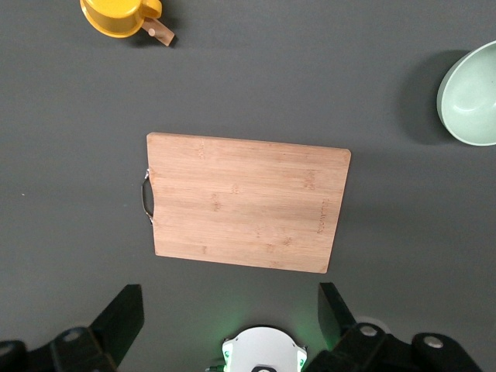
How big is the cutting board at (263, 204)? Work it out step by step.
True span ≈ 32.5 cm
Edge pixels: (153, 194), (338, 211)
Span in pixels = √((338 - 153)² + (211 - 194)²) = 186 px
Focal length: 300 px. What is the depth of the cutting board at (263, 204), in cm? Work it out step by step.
Distance = focal length × true span / span in pixels = 300 × 32.5 / 186 = 52.4 cm
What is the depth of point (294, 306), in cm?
61.5
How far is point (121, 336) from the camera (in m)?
0.126
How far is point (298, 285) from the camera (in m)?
0.594
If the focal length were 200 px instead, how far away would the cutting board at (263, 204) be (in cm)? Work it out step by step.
Distance = focal length × true span / span in pixels = 200 × 32.5 / 186 = 34.9 cm
